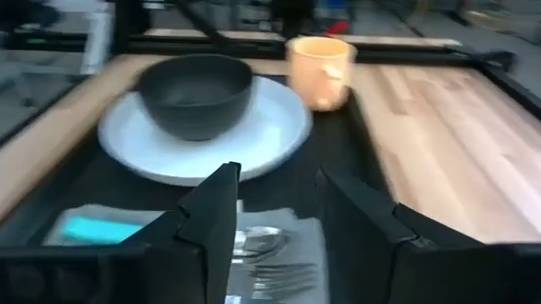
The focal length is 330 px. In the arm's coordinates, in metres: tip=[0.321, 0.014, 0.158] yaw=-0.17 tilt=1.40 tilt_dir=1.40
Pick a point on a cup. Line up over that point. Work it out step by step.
Cup: pixel (320, 69)
Spot straight below the gripper: below the image
Offset right in the image ≈ 0.074 m
Offset up in the image ≈ 0.324 m
Image right, in the arm's axes = (cos(yaw), sin(yaw)) = (cos(-0.17), sin(-0.17)) = (0.986, -0.169)
Image up, in the arm's axes = (-sin(yaw), cos(yaw)) = (0.169, 0.986)
Move = offset right * image right + offset up * image up = 0.074 * (0.986, -0.169) + 0.324 * (0.169, 0.986) = (0.128, 0.307) m
Goal = tip + move = (0.321, 0.014) + (0.128, 0.307) = (0.449, 0.321) m
Length of the move = sqrt(0.128^2 + 0.307^2) = 0.333 m
Lined up to begin with (within 0.02 m)? 0.333 >= 0.02, so no
